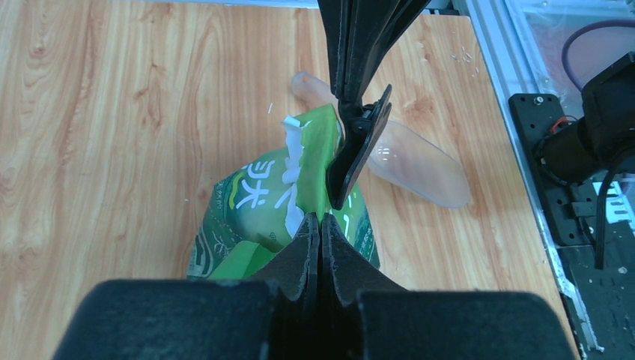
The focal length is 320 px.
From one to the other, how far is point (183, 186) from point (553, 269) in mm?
408

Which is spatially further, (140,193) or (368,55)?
(140,193)

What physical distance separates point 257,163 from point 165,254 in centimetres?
17.6

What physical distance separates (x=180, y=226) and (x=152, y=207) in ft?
0.115

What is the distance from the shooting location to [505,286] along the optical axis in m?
0.340

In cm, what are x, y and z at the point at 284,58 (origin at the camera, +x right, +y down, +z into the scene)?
(-4.9, -15.6, 40.4)

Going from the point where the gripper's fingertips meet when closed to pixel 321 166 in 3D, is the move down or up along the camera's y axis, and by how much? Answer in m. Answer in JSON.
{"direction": "up", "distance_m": 0.025}

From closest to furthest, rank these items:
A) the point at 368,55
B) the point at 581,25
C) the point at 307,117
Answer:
1. the point at 368,55
2. the point at 307,117
3. the point at 581,25

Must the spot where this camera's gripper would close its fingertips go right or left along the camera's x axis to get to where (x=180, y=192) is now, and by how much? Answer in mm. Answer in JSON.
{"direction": "left", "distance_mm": 143}

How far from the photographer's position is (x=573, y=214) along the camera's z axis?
370 millimetres

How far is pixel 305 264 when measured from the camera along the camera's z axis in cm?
8.8

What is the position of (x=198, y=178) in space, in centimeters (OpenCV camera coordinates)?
(-13.0, -0.4, 33.5)

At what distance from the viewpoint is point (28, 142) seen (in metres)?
0.323

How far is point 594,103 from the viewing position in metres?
0.306

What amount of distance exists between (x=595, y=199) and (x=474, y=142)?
0.509 feet

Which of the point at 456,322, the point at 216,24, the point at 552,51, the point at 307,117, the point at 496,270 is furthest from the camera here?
the point at 552,51

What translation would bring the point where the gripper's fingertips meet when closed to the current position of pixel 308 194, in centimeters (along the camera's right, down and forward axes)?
(-0.5, -1.2, 0.1)

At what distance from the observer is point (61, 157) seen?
12.67 inches

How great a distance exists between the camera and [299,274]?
0.265 ft

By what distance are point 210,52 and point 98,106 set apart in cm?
13.8

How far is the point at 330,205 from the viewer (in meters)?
0.152

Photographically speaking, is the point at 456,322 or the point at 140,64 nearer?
the point at 456,322

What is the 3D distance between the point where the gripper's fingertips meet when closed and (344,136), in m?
0.043

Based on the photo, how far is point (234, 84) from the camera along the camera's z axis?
0.381 m

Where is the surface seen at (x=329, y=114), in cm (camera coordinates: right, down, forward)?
(0.3, -3.3, 15.8)

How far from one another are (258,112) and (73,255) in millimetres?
227

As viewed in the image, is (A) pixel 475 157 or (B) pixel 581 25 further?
(B) pixel 581 25
